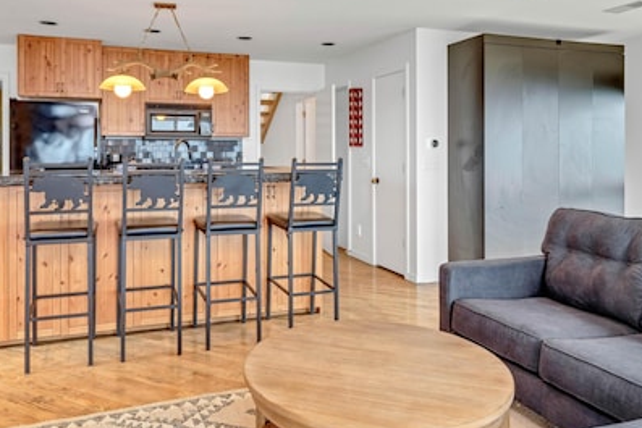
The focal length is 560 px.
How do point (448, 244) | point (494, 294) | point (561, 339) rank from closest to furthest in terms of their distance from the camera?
1. point (561, 339)
2. point (494, 294)
3. point (448, 244)

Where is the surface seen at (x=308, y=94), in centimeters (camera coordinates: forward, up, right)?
(777, 165, -19)

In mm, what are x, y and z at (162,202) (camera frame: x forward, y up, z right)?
(3581, 72, -1025)

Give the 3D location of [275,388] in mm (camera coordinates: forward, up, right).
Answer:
(1733, -540, -142)

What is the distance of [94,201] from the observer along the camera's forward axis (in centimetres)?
354

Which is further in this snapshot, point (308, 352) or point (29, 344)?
point (29, 344)

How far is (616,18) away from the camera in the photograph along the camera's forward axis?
5.24 meters

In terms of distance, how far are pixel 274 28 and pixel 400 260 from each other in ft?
8.52

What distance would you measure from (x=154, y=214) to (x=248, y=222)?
26.4 inches

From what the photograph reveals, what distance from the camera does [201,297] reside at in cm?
396

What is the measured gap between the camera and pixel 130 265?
3638 mm

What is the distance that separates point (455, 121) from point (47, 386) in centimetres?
414

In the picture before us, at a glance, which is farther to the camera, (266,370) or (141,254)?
(141,254)

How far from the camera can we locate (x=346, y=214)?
700 centimetres

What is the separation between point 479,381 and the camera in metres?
1.82

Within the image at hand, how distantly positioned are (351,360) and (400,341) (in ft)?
0.97

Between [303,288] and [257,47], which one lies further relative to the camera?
[257,47]

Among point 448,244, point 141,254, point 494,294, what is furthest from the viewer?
point 448,244

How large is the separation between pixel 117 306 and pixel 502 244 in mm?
3426

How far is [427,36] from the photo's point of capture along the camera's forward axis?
17.7ft

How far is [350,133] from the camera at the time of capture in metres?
6.60

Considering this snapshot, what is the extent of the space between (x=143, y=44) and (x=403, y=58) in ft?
8.90

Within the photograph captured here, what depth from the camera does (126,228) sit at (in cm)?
327
